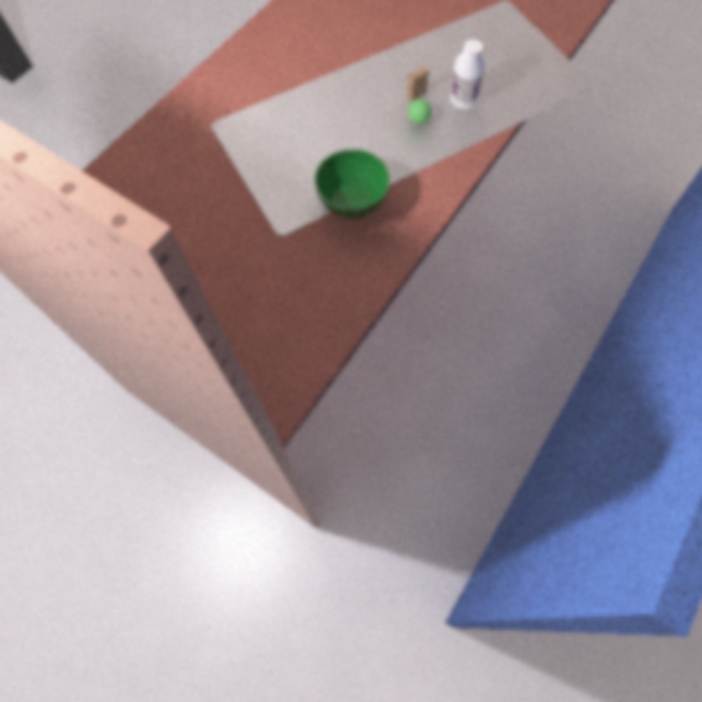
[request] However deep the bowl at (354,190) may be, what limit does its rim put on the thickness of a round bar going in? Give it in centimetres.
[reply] 12
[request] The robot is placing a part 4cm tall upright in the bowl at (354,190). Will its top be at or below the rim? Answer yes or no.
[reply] yes
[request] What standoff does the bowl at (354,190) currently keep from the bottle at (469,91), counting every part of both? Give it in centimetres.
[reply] 23
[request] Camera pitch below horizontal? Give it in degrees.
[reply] 67
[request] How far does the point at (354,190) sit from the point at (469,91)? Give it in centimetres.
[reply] 28
